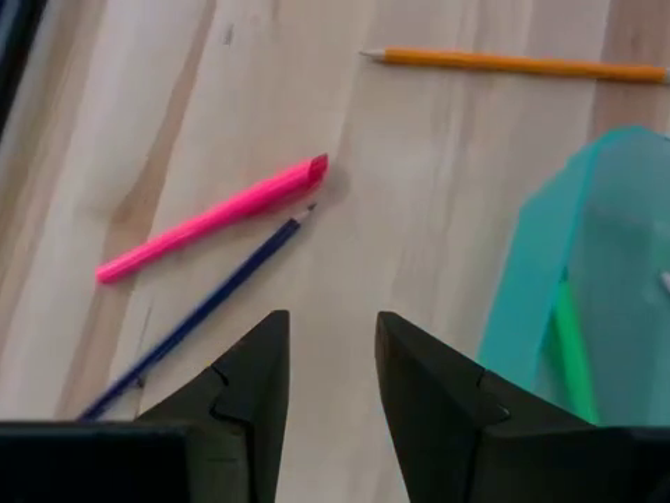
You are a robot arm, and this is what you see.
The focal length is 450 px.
Which one is closer to the fingertips here, the pink pen at (300, 179) or the orange pencil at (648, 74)?
The pink pen
